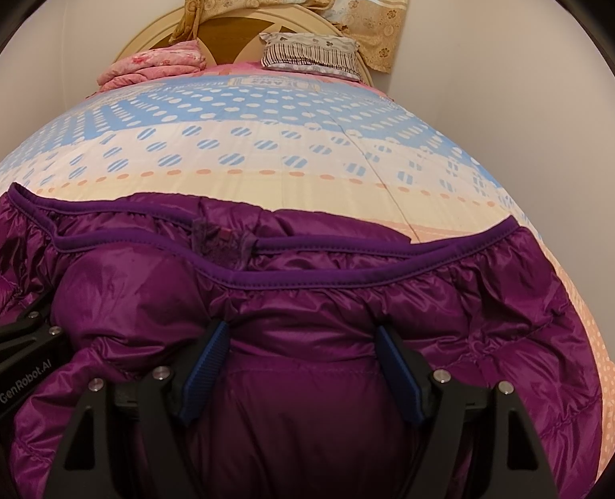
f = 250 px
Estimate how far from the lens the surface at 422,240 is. 20.5 cm
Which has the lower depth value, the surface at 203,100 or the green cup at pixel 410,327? I can't see the green cup here.
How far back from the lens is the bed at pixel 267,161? 25.6 cm
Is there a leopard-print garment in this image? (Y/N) N
